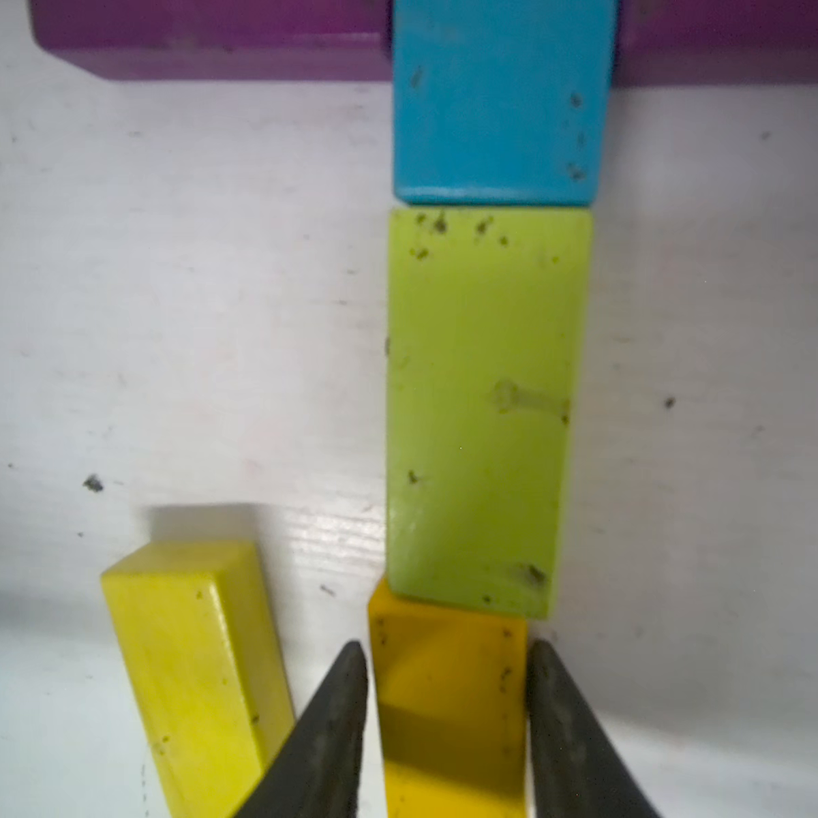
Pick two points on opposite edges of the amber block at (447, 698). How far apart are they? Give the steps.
True span ≈ 2.7 cm
Opposite edges: (377, 698), (524, 698)
Span in pixels = 524 - 377 = 147 px
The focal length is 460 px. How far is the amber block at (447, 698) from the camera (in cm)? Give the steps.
Depth = focal length × true span / span in pixels = 460 × 2.7 / 147 = 8.4 cm
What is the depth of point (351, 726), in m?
0.081
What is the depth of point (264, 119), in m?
0.081
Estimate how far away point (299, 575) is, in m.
0.104
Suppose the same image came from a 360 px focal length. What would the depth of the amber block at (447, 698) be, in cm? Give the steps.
Depth = focal length × true span / span in pixels = 360 × 2.7 / 147 = 6.6 cm
